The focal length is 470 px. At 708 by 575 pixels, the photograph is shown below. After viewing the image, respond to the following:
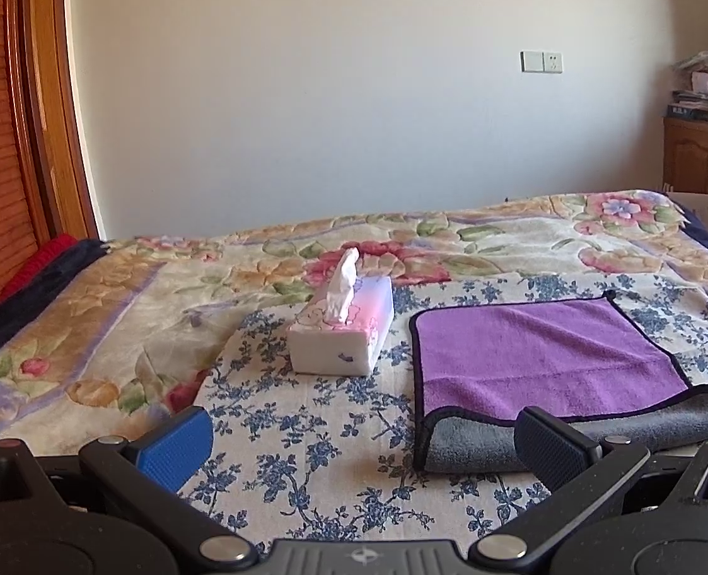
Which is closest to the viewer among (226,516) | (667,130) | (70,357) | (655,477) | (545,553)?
(545,553)

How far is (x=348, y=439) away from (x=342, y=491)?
0.06 metres

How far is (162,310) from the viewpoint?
730 mm

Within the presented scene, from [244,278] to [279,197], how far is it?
1.00 meters

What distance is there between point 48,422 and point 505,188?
5.575 feet

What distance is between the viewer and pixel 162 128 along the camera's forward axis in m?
1.70

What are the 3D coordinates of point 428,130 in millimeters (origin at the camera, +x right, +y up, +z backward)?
(276, 589, -1682)

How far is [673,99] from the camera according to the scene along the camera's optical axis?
153.2 cm

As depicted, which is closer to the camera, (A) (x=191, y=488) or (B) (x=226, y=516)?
(B) (x=226, y=516)

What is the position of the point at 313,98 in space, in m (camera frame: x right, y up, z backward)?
(-0.155, 0.704, -1.650)

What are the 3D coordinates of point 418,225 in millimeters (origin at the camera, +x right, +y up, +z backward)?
(140, 135, -1009)

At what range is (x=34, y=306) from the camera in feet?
2.22

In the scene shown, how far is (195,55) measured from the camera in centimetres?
158.5

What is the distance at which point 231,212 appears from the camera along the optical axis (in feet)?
6.01

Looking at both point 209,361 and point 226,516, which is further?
point 209,361

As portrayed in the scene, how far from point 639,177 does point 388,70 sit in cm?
113.1

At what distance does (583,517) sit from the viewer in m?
0.06

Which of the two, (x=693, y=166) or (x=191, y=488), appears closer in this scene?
(x=191, y=488)

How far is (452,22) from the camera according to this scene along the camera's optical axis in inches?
59.82

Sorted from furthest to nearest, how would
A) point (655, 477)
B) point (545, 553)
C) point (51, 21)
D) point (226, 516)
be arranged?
point (51, 21) → point (226, 516) → point (655, 477) → point (545, 553)

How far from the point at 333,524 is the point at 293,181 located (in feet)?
5.25

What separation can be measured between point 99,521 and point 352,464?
318 mm

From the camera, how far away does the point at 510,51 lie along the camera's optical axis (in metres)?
1.55
